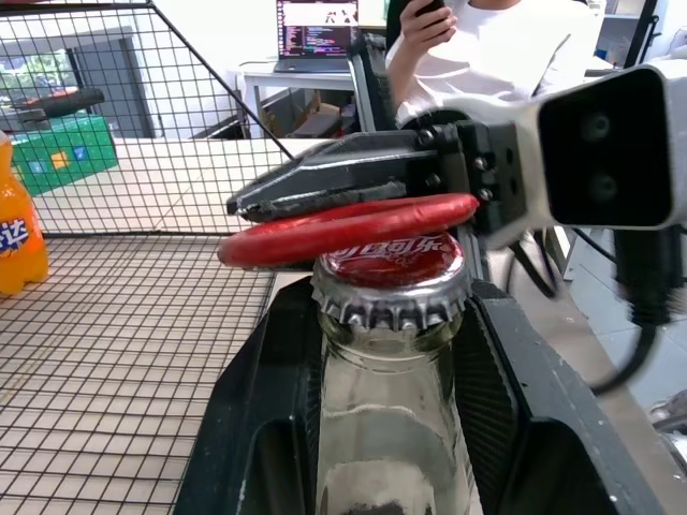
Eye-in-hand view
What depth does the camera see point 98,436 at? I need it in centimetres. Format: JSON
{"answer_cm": 23}
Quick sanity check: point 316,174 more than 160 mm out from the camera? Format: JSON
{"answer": false}
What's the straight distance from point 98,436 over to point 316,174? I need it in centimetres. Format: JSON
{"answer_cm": 23}
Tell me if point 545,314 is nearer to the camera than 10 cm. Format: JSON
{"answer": false}
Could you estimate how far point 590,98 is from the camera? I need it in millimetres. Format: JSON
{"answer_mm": 114}
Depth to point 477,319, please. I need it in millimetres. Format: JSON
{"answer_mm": 74}
